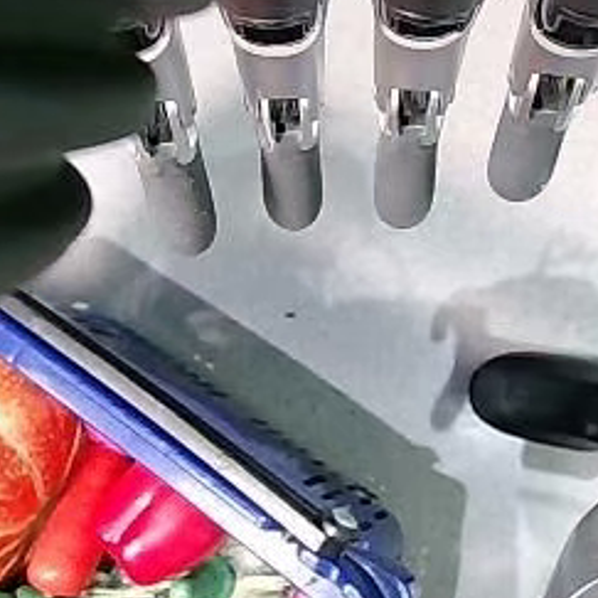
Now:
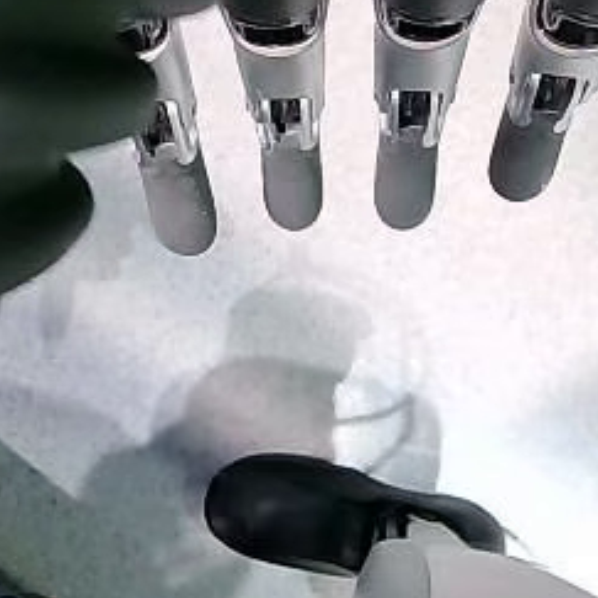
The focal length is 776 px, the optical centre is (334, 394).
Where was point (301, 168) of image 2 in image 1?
on the gripper
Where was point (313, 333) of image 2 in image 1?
[545, 258]
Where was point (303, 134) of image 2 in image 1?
on the gripper
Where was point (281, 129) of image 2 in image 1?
on the gripper
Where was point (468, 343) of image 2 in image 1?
out of view
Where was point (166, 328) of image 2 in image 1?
[421, 270]
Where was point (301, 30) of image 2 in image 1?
on the gripper
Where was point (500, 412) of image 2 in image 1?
out of view
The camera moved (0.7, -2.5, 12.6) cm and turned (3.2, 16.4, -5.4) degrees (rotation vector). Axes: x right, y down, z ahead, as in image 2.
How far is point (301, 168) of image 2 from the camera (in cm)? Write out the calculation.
In image 1: it moves with the camera, so can't triangulate
Depth by eye ≈ 17.0 cm
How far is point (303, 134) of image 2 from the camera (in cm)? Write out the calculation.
In image 1: it moves with the camera, so can't triangulate
Depth by eye ≈ 16.2 cm
